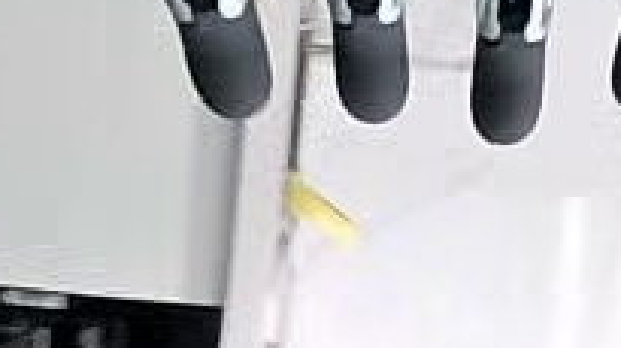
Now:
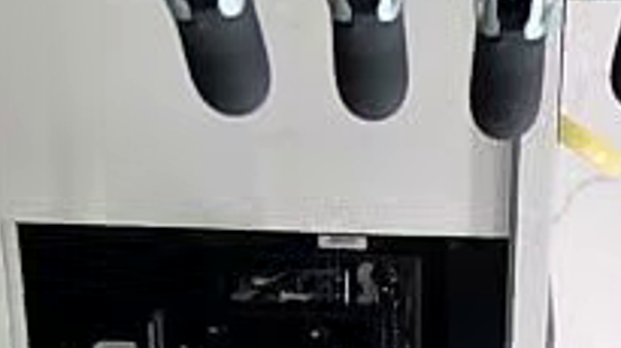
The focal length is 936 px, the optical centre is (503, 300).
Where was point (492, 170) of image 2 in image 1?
[210, 234]
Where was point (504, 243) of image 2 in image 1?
[216, 311]
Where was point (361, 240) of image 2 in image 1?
[57, 298]
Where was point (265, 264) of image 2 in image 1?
out of view
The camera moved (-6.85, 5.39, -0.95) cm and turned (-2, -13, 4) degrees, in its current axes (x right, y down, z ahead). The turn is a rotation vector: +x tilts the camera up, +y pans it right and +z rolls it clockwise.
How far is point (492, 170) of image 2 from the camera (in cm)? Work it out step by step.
In image 1: (210, 234)
Lens distortion: small
With the camera's turn undone = (210, 234) rotated by (2, 13, -4) degrees = (426, 217)
Disparity in x = 426 - 492 = -66 px
Pixels from centre = 426 - 503 = -77 px
Depth = (focal length * move right - pixels from centre * move ahead) / disparity = (936 * (-6.85) - (-77) * (-0.95)) / (-66) = (-6411.6 - 73.15) / (-66) = -6484.75 / (-66) = 98.3 cm
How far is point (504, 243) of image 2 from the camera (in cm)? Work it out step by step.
In image 1: (216, 311)
Lens distortion: small
With the camera's turn undone = (216, 311) rotated by (2, 13, -4) degrees = (437, 290)
Disparity in x = 437 - 504 = -67 px
Pixels from centre = 437 - 503 = -66 px
Depth = (focal length * move right - pixels from centre * move ahead) / disparity = (936 * (-6.85) - (-66) * (-0.95)) / (-67) = (-6411.6 - 62.7) / (-67) = -6474.3 / (-67) = 96.6 cm
